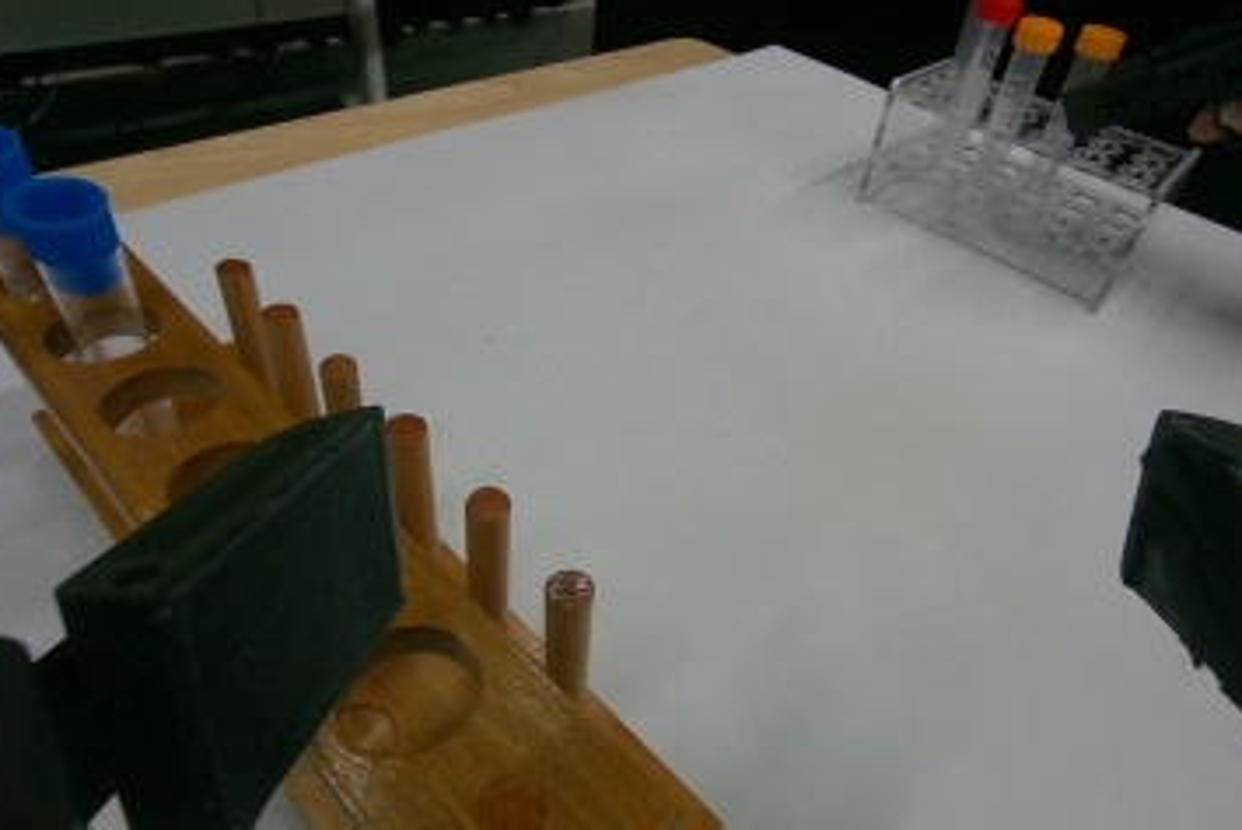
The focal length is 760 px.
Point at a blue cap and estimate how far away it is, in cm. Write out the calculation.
Position in the image: (57, 208)
Endpoints: (35, 255), (110, 210)
Size in the image = √((110 - 35)² + (255 - 210)²) = 87 px
Physical size ≈ 1.6 cm
Distance from the camera = focal length · physical size / size in the image = 760 · 1.6 / 87 = 14.0 cm
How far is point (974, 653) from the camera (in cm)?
24.3
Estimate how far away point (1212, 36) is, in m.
0.373
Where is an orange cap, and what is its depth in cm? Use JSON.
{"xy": [1100, 43], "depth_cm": 37.9}
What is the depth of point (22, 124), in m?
1.533
